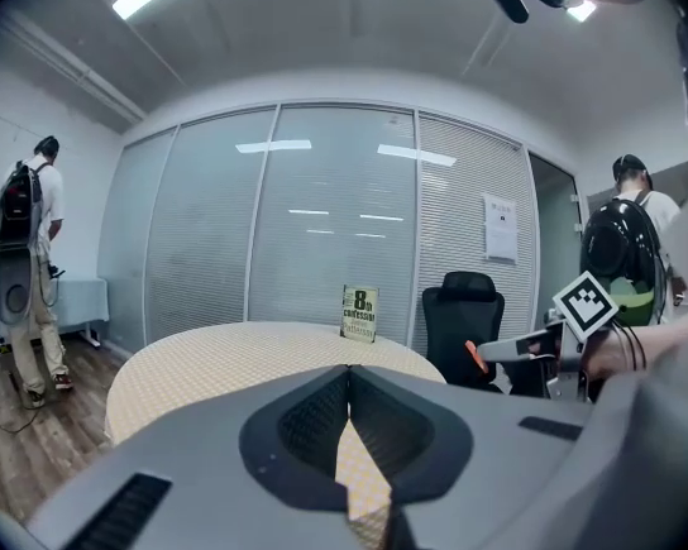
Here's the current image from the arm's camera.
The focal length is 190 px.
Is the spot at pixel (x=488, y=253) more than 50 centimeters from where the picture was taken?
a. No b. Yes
b
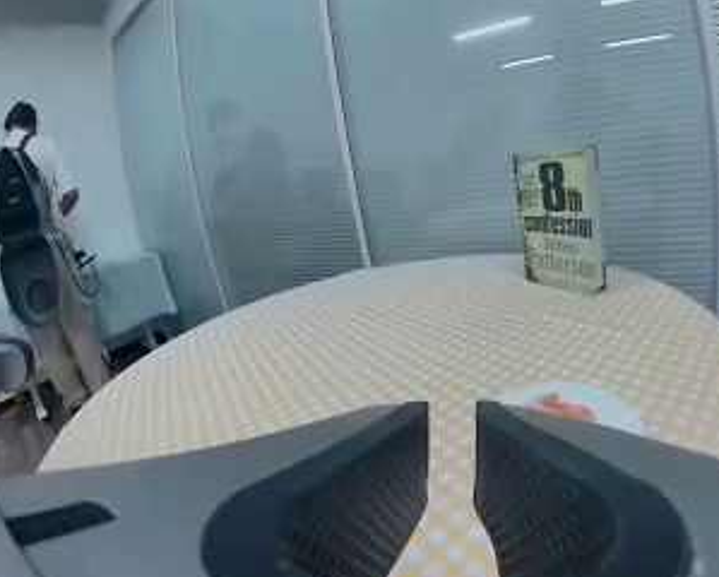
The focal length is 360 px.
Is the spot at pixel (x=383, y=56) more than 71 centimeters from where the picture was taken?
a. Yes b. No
a
